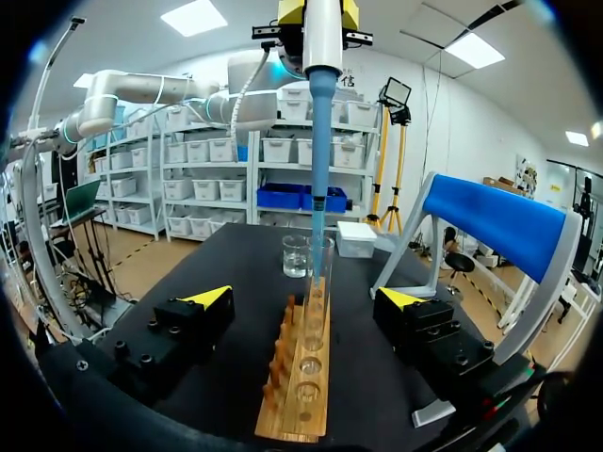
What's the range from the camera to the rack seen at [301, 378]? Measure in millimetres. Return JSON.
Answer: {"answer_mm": 138}
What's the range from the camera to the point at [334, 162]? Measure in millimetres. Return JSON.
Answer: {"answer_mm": 1775}
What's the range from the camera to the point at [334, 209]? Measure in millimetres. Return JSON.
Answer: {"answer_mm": 1821}
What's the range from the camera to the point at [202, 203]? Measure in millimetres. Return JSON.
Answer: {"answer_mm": 1947}
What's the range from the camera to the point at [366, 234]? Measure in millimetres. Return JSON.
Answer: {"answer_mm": 555}
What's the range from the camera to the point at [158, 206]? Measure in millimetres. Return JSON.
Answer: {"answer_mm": 2252}
